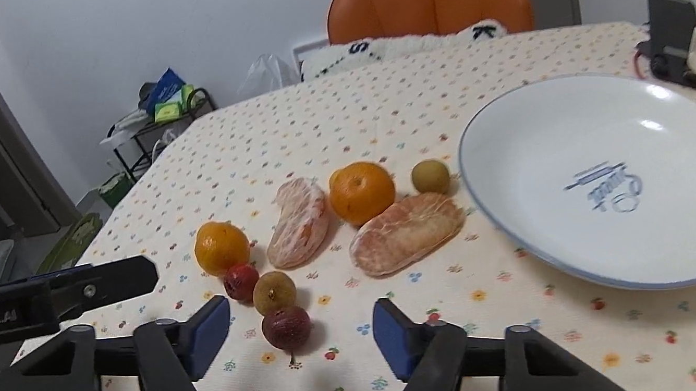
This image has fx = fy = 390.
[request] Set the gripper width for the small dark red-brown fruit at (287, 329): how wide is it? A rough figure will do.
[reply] Around 26mm
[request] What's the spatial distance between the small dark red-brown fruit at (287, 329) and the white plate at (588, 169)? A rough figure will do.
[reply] Around 218mm
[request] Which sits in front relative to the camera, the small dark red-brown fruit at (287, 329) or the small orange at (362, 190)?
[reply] The small dark red-brown fruit
